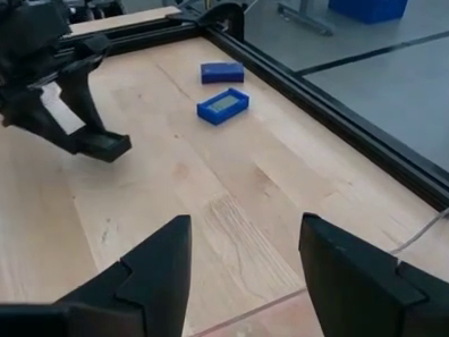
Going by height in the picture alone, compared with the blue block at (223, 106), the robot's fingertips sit lower.
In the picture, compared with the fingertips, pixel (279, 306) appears lower.
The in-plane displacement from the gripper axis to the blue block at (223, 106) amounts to 0.7 cm to the right and 3.5 cm down.
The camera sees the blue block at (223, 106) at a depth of 45.5 cm.
